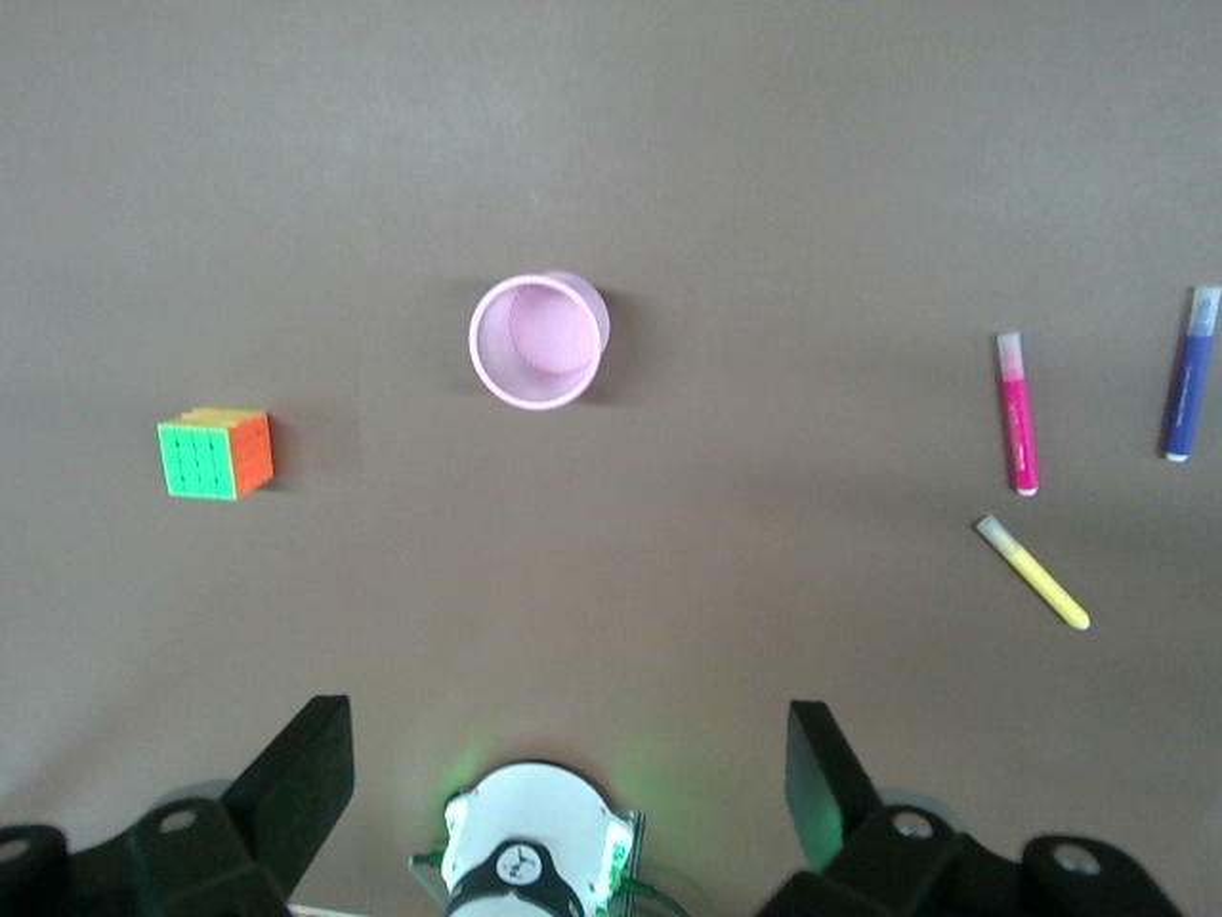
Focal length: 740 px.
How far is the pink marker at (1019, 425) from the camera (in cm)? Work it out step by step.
Actual size ≈ 13.1 cm
Edges: (1009, 332), (1027, 496)
Size in the image = √((1027 − 1009)² + (496 − 332)²) = 165 px
Distance = focal length × actual size ÷ size in the image = 740 × 13.1 ÷ 165 = 58.8 cm
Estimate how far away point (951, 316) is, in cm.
55.6
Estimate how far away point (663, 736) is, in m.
0.697
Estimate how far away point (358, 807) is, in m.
0.760
